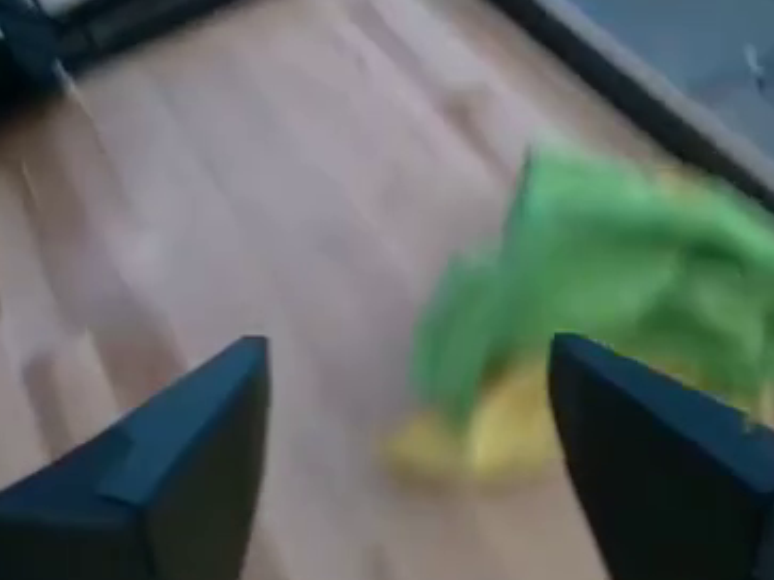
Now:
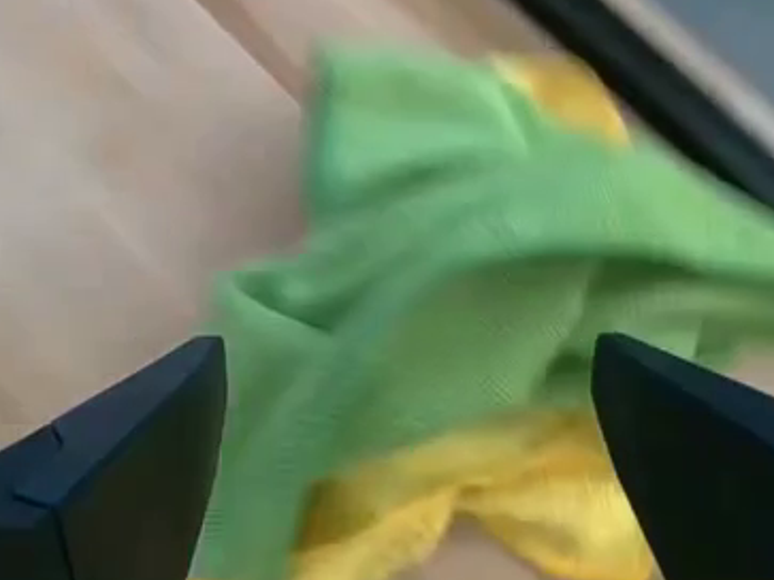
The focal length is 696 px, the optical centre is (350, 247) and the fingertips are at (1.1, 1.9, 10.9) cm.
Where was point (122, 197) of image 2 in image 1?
[390, 222]
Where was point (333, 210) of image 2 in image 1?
[525, 225]
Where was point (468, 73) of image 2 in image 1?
[620, 161]
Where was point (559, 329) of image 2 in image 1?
[657, 285]
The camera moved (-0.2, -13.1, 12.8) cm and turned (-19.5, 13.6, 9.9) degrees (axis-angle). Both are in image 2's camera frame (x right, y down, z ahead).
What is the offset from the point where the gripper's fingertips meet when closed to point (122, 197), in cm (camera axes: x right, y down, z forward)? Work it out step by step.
Same point in image 1: (390, 222)
Lens distortion: small
With the camera's turn undone = (390, 222) rotated by (19.5, -13.6, -9.9) degrees = (192, -23)
Disparity in y = -23 - 197 = -220 px
Pixels from centre = -23 - 247 = -270 px
Depth = (focal length × move down - pixels from centre × move ahead) / disparity = (696 × (-13.1) - (-270) × 12.8) / (-220) = (-9117.6 - (-3456)) / (-220) = -5661.6 / (-220) = 25.7 cm
Right of the camera = (x - centre x) × depth / focal length = (122 - 350) × 25.7 / 696 = -8.4 cm
Down from the camera = (y - centre y) × depth / focal length = (197 - 247) × 25.7 / 696 = -1.8 cm
From the fingertips = (right, down, depth) - fingertips = (-8.4, -1.8, 25.7) - (1.1, 1.9, 10.9) = (-9.5, -3.7, 14.8) cm
If I closed now, would that point be between the fingertips? no
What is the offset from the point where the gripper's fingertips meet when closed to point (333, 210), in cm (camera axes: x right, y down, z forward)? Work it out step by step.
Same point in image 1: (525, 225)
Lens distortion: small
With the camera's turn undone = (525, 225) rotated by (19.5, -13.6, -9.9) degrees = (334, -37)
Disparity in y = -37 - 210 = -247 px
Pixels from centre = -37 - 247 = -284 px
Depth = (focal length × move down - pixels from centre × move ahead) / disparity = (696 × (-13.1) - (-284) × 12.8) / (-247) = (-9117.6 - (-3635.2)) / (-247) = -5482.4 / (-247) = 22.2 cm
Right of the camera = (x - centre x) × depth / focal length = (333 - 350) × 22.2 / 696 = -0.5 cm
Down from the camera = (y - centre y) × depth / focal length = (210 - 247) × 22.2 / 696 = -1.2 cm
From the fingertips = (right, down, depth) - fingertips = (-0.5, -1.2, 22.2) - (1.1, 1.9, 10.9) = (-1.6, -3.1, 11.3) cm
If I closed now, would that point be between the fingertips? no
